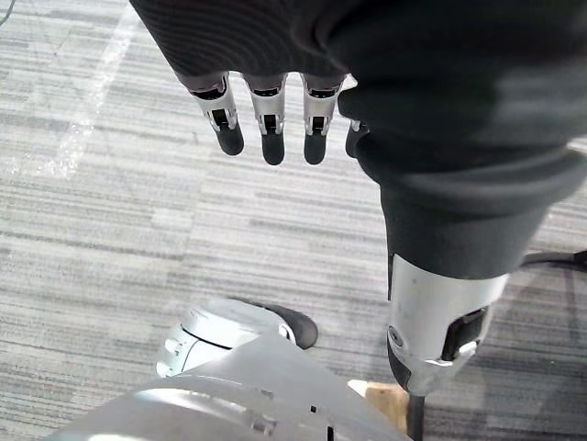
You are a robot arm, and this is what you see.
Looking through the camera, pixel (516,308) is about 21 inches away.
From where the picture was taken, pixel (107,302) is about 20 inches away.
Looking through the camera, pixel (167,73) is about 27 inches away.
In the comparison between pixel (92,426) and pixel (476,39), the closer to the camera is pixel (476,39).
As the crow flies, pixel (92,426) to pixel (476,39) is 7 inches.
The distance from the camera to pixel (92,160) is 23 inches.
